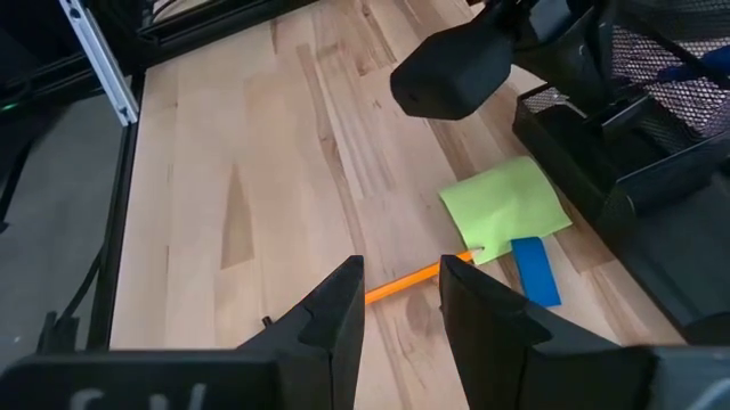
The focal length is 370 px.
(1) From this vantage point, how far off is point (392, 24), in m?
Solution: I'd say 0.43 m.
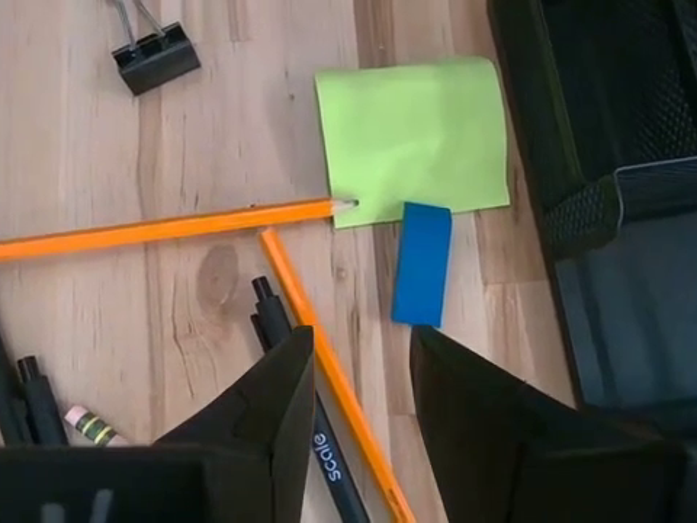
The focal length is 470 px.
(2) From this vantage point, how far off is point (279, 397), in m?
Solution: I'd say 0.07 m.
